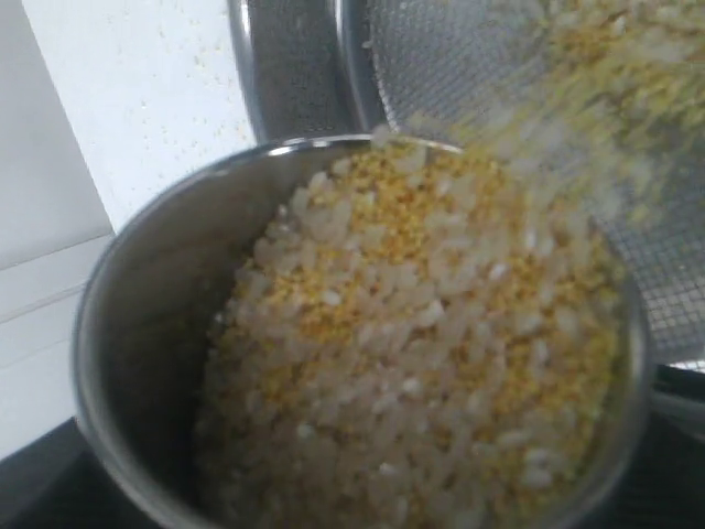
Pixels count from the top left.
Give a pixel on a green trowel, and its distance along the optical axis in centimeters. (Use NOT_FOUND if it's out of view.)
NOT_FOUND
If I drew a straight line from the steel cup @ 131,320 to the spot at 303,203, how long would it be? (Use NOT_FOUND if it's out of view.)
About 3.6 cm
